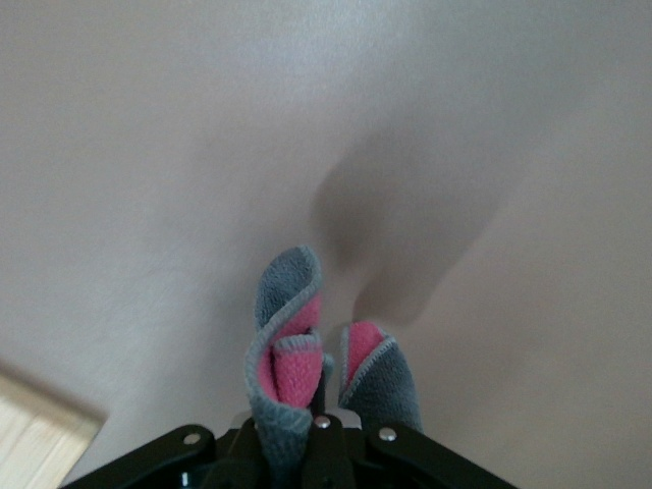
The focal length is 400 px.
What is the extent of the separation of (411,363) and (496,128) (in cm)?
16.0

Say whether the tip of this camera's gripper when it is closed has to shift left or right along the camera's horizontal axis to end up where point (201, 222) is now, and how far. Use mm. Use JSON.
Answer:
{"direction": "left", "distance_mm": 66}

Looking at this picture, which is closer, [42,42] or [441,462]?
[441,462]

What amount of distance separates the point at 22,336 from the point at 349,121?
258mm

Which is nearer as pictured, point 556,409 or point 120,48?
point 120,48

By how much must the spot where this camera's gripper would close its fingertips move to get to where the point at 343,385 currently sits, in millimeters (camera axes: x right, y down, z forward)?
(18, 4, 15)

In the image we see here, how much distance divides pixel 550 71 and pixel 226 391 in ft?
0.928

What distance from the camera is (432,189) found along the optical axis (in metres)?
0.230

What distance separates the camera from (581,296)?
0.254 m

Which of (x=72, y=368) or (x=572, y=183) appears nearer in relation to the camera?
(x=572, y=183)

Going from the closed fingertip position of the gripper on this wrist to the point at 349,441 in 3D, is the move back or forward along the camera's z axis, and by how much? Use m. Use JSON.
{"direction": "back", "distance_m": 0.051}

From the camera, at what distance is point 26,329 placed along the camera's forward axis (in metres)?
0.261

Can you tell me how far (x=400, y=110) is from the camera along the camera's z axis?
21.4cm

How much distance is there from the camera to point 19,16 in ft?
0.648

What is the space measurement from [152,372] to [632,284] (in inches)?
12.79

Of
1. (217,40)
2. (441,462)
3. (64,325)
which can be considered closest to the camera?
(441,462)

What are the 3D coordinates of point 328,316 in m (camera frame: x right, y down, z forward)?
(0.000, 0.045, 0.256)

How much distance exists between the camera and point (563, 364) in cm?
27.2

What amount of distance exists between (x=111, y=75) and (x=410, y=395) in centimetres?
22.1

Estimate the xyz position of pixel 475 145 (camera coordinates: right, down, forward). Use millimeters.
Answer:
(82, -57, 221)

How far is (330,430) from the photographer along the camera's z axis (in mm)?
113

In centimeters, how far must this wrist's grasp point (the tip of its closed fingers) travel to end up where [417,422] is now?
5.2

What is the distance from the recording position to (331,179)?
22.7cm

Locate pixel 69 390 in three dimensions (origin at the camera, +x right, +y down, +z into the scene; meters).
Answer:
(-0.185, 0.103, 0.279)

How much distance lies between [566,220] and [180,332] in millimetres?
255

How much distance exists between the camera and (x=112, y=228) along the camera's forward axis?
0.237 metres

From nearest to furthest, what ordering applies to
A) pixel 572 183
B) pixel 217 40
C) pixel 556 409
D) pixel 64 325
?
1. pixel 217 40
2. pixel 572 183
3. pixel 64 325
4. pixel 556 409
